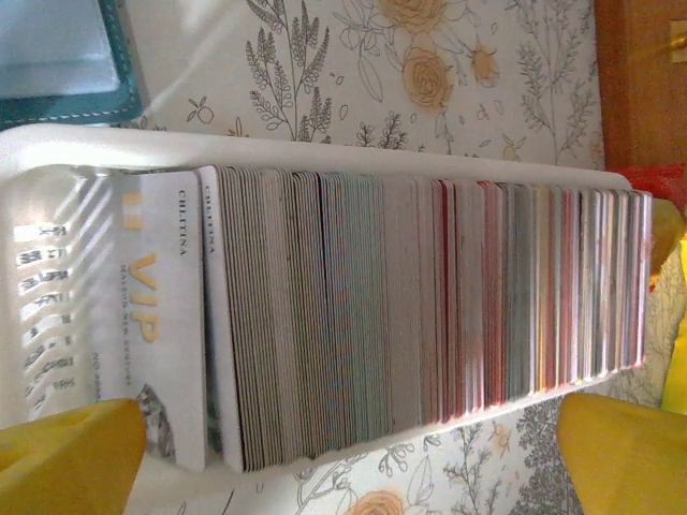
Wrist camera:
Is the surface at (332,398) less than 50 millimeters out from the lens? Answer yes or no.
no
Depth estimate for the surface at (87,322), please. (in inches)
Approximately 5.6 inches.
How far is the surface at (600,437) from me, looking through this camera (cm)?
8.0 centimeters or so.
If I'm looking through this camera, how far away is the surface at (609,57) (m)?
0.248 meters.
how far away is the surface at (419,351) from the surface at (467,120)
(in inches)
Roughly 5.1 inches in a straight line.
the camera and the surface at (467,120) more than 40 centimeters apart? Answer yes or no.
no
